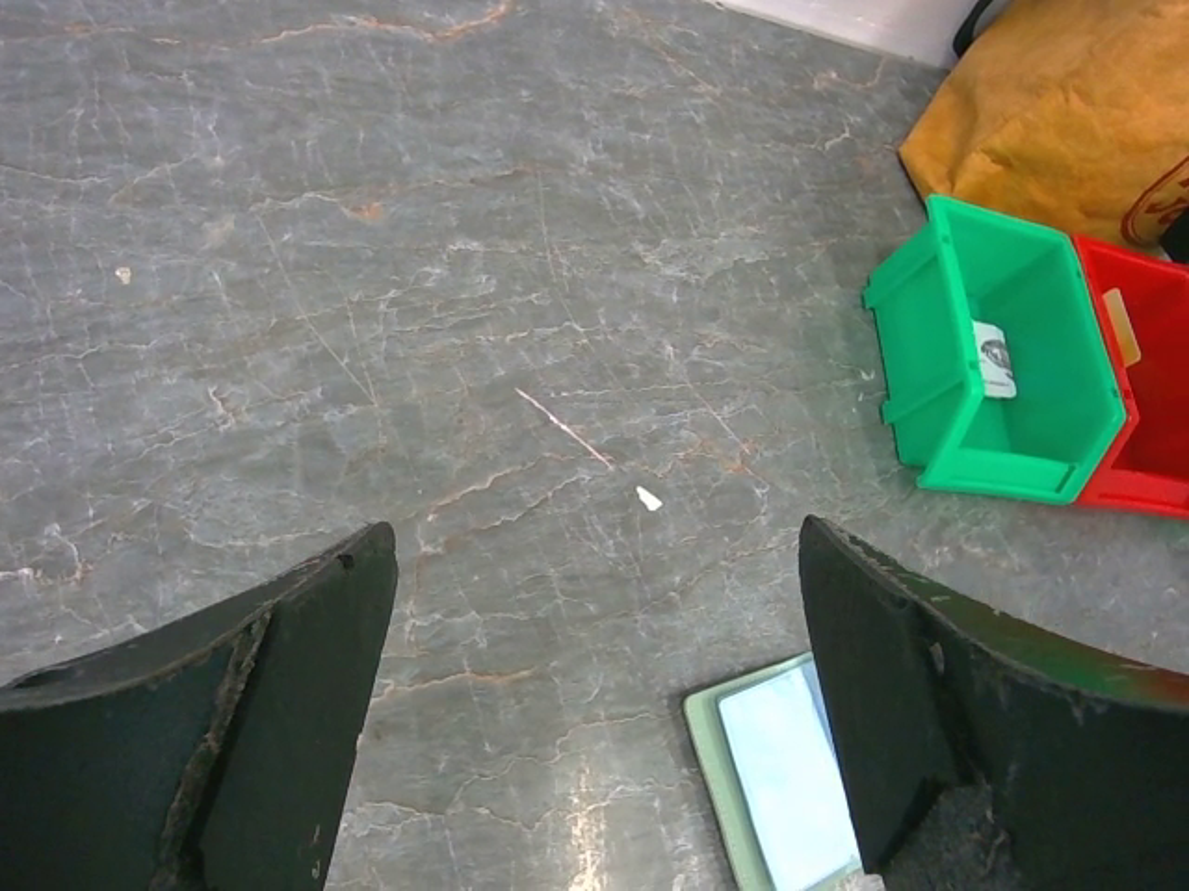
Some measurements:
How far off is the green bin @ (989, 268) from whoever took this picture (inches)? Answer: 20.1 in.
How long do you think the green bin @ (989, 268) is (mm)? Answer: 188 mm.
